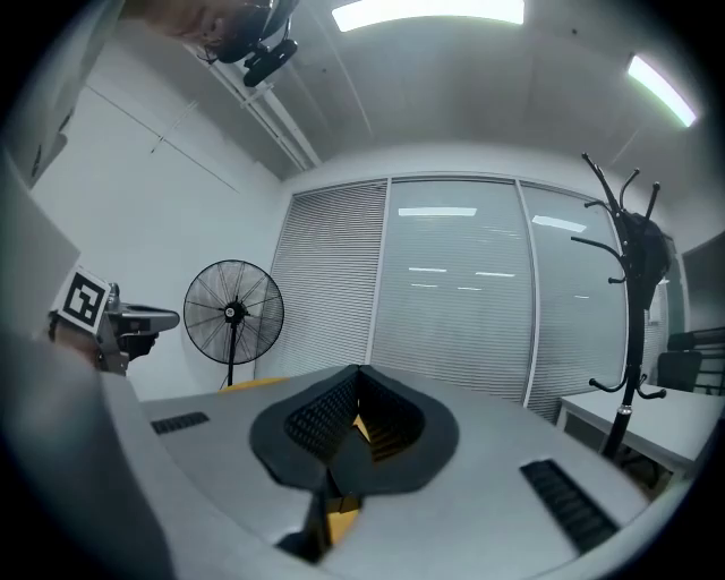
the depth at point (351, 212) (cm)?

roughly 139.8 centimetres

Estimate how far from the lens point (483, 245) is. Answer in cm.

roughly 100.3 centimetres

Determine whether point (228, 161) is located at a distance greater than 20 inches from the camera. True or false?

true

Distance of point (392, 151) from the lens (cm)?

roughly 140.5 centimetres

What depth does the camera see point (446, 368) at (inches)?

roughly 36.5 inches

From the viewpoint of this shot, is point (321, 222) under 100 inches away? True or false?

true

